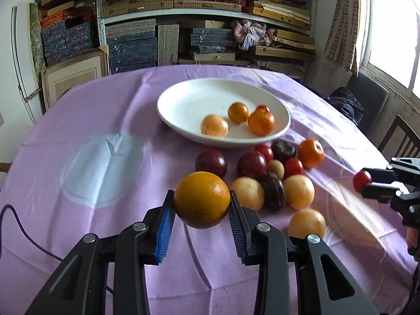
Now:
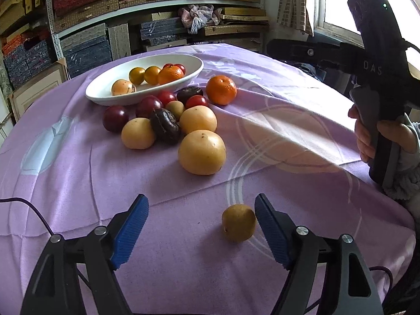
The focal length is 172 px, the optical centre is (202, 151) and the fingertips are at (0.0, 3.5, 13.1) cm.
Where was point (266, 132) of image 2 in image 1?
[346, 211]
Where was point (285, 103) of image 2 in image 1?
[354, 176]
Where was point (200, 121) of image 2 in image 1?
[306, 196]
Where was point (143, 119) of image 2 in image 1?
[256, 184]
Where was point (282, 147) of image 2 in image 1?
[353, 225]
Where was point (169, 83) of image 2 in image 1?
[270, 137]
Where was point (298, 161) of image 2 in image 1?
[359, 237]
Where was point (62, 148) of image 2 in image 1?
[136, 186]
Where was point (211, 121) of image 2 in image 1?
[312, 196]
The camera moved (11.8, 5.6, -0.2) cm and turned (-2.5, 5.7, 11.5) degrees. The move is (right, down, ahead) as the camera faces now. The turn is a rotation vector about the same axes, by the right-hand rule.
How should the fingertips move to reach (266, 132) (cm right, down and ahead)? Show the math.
In image 1: (346, 211)
Lens distortion: too large to triangulate
Estimated depth ~ 18.4 cm
Right of the camera ~ 7.3 cm
Down from the camera ~ -2.1 cm
Offset = (right, down, depth) - fingertips = (7.3, -2.1, 18.4) - (0.0, 3.5, 13.1) = (7.3, -5.6, 5.3) cm
If I closed now, would that point be between the fingertips? no
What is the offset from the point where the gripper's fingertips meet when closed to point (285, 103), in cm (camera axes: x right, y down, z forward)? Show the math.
In image 1: (354, 176)
Lens distortion: too large to triangulate
Estimated depth ~ 23.5 cm
Right of the camera ~ 12.8 cm
Down from the camera ~ -7.3 cm
Offset = (right, down, depth) - fingertips = (12.8, -7.3, 23.5) - (0.0, 3.5, 13.1) = (12.8, -10.8, 10.4) cm
If I closed now, would that point be between the fingertips? no
